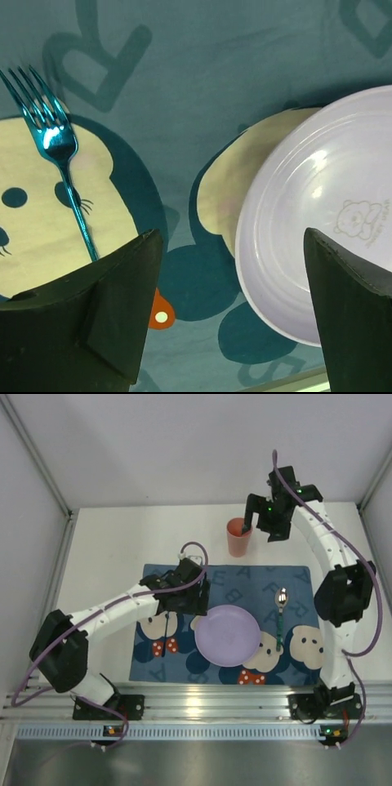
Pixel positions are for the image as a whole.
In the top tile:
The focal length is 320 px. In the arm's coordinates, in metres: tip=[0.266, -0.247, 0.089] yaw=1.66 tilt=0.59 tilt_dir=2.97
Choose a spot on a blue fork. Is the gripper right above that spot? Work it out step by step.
Blue fork: pixel (58, 156)
Where the gripper would land: (215, 193)
Offset right in the image ≈ -0.097 m
Offset up in the image ≈ 0.029 m
Image right, in the arm's axes = (cos(yaw), sin(yaw)) = (cos(1.66), sin(1.66)) = (-0.089, 0.996)
Image up, in the arm's axes = (-sin(yaw), cos(yaw)) = (-0.996, -0.089)
Move = offset right × image right + offset up × image up = -0.097 × (-0.089, 0.996) + 0.029 × (-0.996, -0.089) = (-0.020, -0.099) m
New position = tip + move = (0.266, -0.247) + (-0.020, -0.099) = (0.246, -0.346) m
Distance to move = √((-0.020)² + (-0.099)²) = 0.101 m
Lined up (within 0.02 m)? 0.101 ≥ 0.02, so no
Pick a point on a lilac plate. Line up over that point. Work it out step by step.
Lilac plate: pixel (372, 205)
Where the gripper would land: (215, 193)
Offset right in the image ≈ 0.119 m
Offset up in the image ≈ -0.016 m
Image right, in the arm's axes = (cos(yaw), sin(yaw)) = (cos(1.66), sin(1.66)) = (-0.089, 0.996)
Image up, in the arm's axes = (-sin(yaw), cos(yaw)) = (-0.996, -0.089)
Move = offset right × image right + offset up × image up = 0.119 × (-0.089, 0.996) + (-0.016) × (-0.996, -0.089) = (0.005, 0.120) m
New position = tip + move = (0.266, -0.247) + (0.005, 0.120) = (0.271, -0.127) m
Distance to move = √(0.005² + 0.120²) = 0.120 m
Lined up before the move (within 0.02 m)? 0.120 ≥ 0.02, so no
